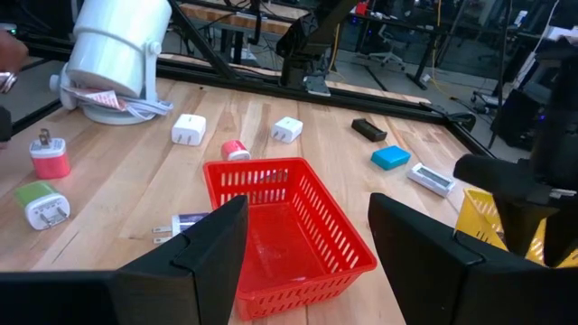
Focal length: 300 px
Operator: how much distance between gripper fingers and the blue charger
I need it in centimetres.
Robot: 39.2 cm
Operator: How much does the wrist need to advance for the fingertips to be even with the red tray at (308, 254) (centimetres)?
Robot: 14.4 cm
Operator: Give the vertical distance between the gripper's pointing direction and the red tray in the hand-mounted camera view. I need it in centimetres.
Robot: down 13.4 cm
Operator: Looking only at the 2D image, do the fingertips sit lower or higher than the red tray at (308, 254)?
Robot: higher
